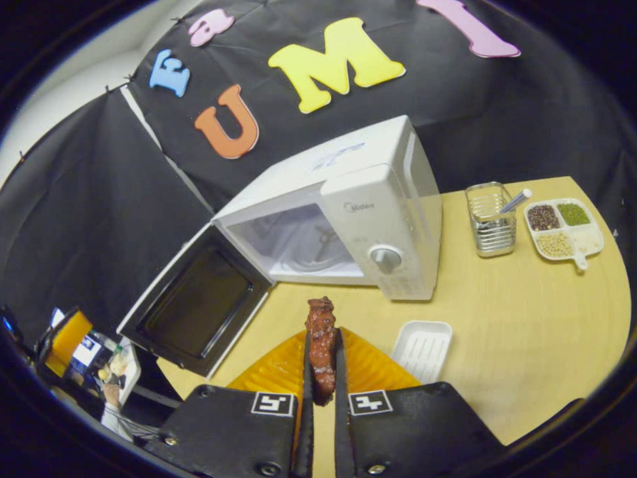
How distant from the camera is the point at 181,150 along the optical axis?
0.875m

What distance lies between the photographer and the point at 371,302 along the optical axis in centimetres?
39.0

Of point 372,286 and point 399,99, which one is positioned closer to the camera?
point 372,286

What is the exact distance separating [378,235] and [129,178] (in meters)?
1.151

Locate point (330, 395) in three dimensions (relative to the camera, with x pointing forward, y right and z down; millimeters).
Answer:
(77, 6, 76)

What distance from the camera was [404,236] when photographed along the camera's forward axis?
24.5 centimetres

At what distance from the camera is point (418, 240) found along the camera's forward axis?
10.26 inches

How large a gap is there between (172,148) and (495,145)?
129.6 cm

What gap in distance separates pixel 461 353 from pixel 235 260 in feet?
1.587

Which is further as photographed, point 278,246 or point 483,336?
point 278,246

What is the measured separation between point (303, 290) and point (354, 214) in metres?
0.318

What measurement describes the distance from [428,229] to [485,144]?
424mm

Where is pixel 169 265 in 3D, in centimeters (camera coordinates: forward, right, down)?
(36.5, -28.4, 5.6)

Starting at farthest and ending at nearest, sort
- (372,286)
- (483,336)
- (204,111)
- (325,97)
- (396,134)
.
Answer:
(204,111), (325,97), (372,286), (396,134), (483,336)

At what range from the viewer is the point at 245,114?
0.682 meters

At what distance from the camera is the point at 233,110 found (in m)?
0.681

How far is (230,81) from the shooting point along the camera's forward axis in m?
0.595

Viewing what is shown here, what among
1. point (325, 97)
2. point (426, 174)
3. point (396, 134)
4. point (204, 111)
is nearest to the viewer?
point (396, 134)

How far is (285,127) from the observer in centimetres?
68.6

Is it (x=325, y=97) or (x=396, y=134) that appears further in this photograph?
(x=325, y=97)

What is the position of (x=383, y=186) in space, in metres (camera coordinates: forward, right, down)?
(0.211, 0.064, -0.057)

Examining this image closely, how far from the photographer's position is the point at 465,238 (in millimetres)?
381

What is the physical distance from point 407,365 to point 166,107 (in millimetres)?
1304
